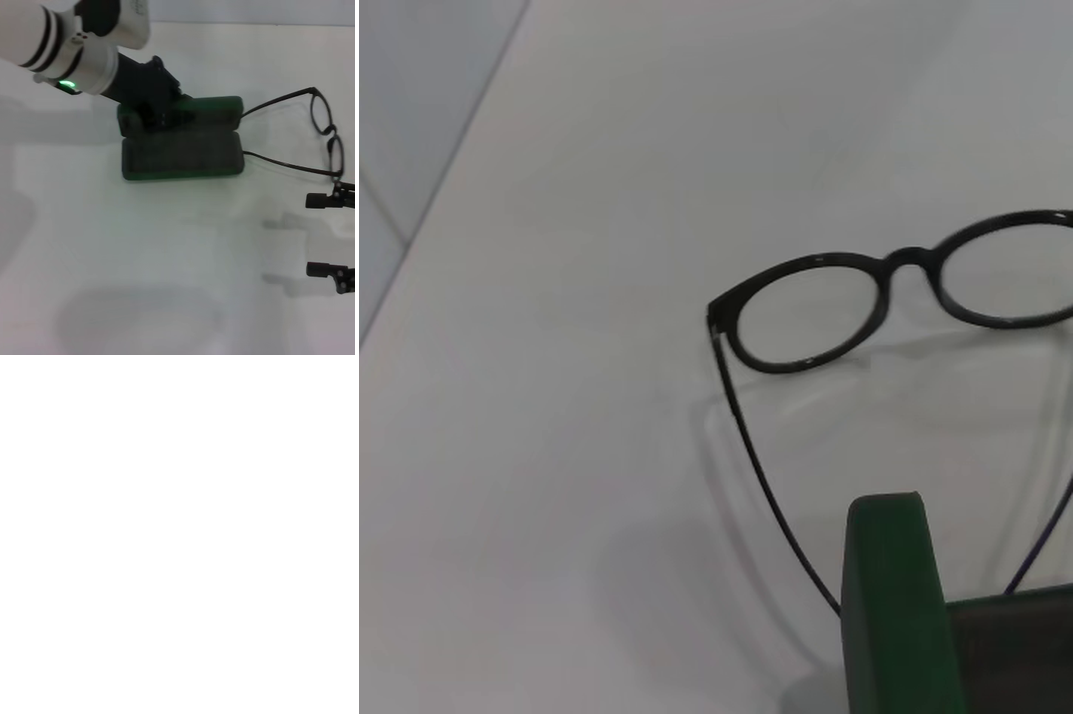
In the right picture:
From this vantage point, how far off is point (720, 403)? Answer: 14.0 inches
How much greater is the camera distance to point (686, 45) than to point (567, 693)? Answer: 9.5 inches
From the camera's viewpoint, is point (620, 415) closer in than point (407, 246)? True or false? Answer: true
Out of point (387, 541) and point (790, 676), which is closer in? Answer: point (790, 676)
